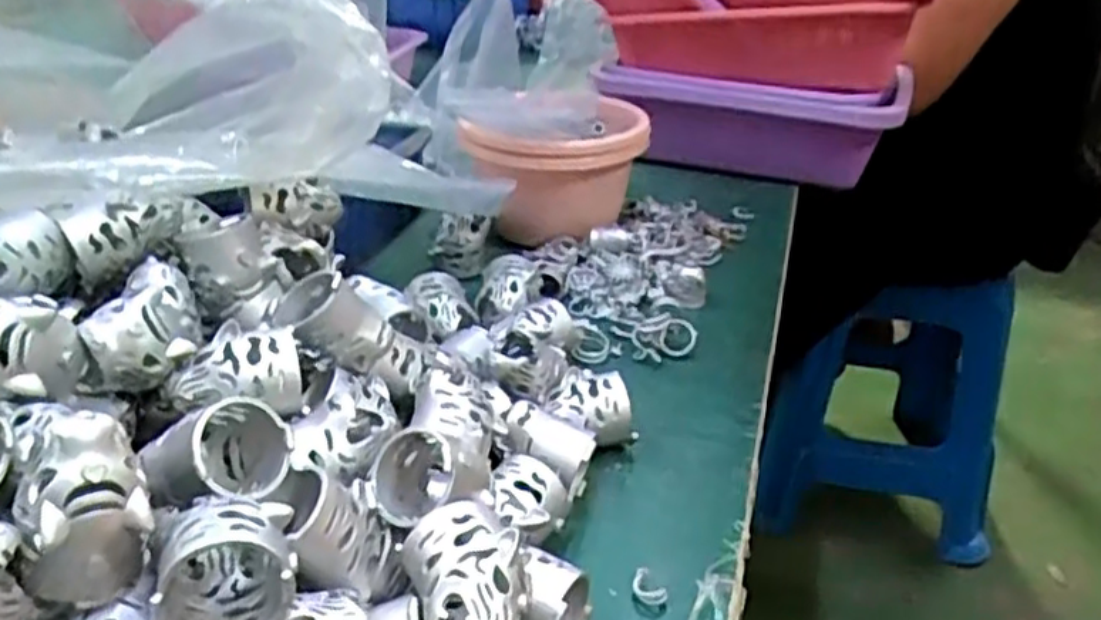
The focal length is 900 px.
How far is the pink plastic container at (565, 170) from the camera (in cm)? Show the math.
Endpoints: (458, 140), (650, 140)
Actual span ~ 14.5 cm
Apparent span = 650 - 458 = 192 px
Depth = focal length * actual span / apparent span = 900 * 14.5 / 192 = 68.0 cm
